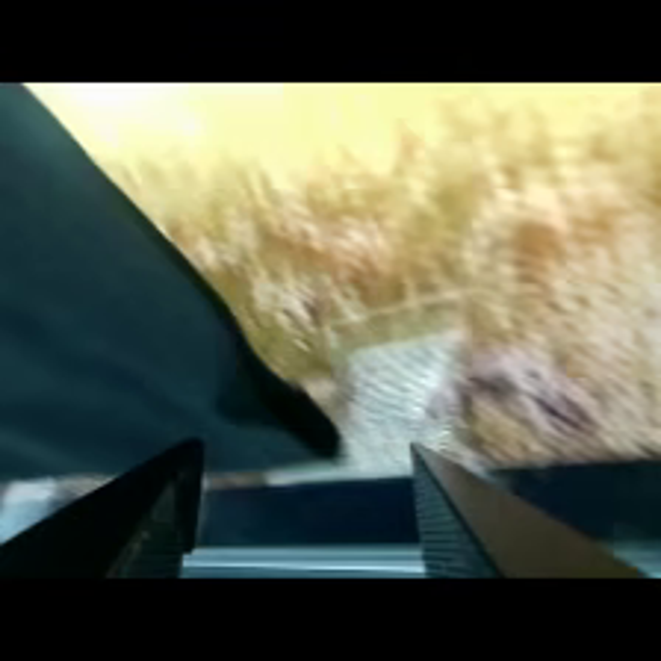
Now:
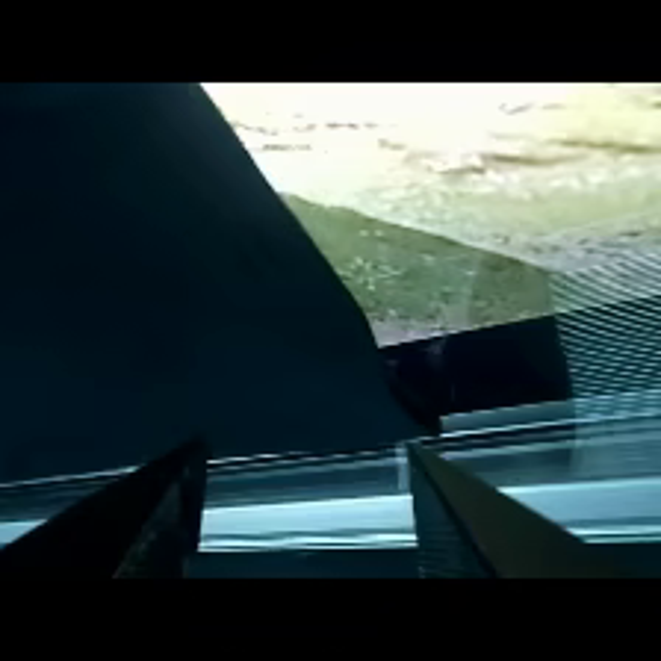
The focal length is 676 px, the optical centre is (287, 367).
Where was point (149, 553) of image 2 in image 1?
on the gripper
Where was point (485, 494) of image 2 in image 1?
on the gripper
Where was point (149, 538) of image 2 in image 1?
on the gripper
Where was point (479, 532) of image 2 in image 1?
on the gripper
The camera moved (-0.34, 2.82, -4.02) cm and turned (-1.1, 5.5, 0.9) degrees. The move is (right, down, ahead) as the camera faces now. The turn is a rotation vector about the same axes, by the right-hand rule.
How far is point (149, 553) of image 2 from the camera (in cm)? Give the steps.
In image 1: it moves with the camera, so can't triangulate
Estimated depth ≈ 12.6 cm
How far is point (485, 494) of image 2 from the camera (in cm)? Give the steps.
In image 1: it moves with the camera, so can't triangulate
Estimated depth ≈ 13.1 cm
